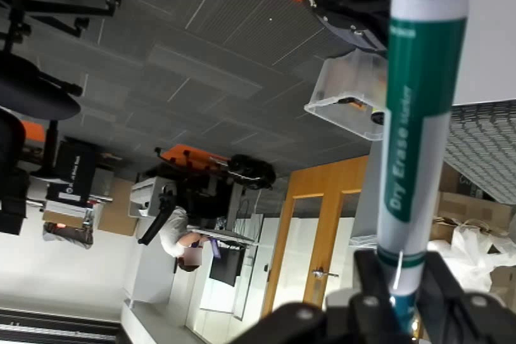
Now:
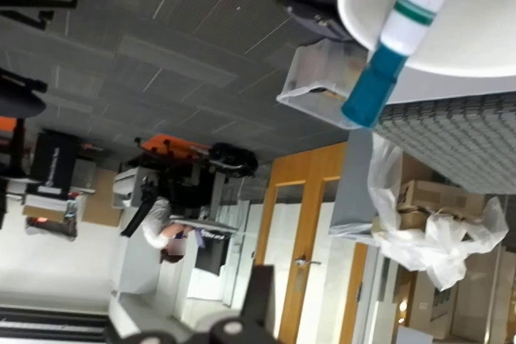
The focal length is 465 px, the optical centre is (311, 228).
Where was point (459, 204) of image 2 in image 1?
[485, 217]
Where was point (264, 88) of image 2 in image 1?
[289, 99]
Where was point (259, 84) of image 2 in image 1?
[285, 95]
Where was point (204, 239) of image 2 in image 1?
[219, 250]
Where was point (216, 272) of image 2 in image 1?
[231, 283]
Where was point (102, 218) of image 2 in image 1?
[117, 227]
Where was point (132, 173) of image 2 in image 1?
[150, 182]
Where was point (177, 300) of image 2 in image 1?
[190, 310]
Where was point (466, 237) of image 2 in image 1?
[492, 249]
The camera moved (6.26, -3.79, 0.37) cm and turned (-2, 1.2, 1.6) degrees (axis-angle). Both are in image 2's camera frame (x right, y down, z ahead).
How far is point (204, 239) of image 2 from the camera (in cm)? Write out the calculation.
In image 1: (219, 250)
Lens distortion: small
Corrected for the turn = (219, 250) rotated by (2, -1.2, -1.6) degrees = (209, 237)
Disparity in x = 209 - 204 = 5 px, too small to triangulate
Depth ≈ 601.2 cm
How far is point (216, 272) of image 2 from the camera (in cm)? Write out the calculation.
In image 1: (231, 283)
Lens distortion: small
Corrected for the turn = (231, 283) rotated by (2, -1.2, -1.6) degrees = (223, 269)
Disparity in x = 223 - 216 = 7 px, too small to triangulate
Depth ≈ 603.2 cm
